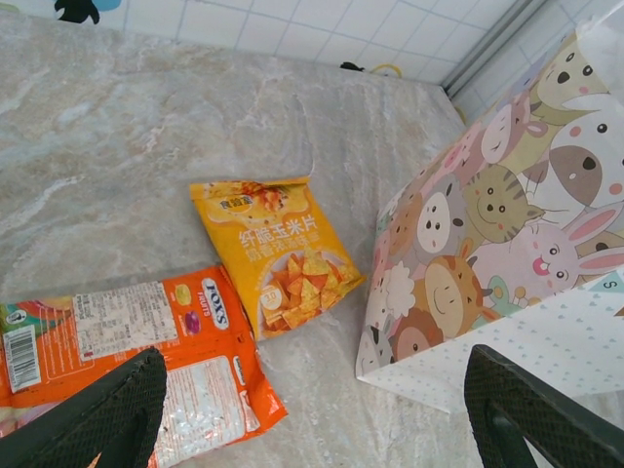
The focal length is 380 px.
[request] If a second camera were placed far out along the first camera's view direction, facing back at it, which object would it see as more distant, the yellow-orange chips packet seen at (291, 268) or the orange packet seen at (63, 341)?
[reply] the orange packet
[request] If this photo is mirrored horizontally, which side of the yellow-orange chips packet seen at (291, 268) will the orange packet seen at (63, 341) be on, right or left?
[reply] right
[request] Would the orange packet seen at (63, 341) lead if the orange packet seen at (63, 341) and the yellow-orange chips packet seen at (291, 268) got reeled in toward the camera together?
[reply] yes
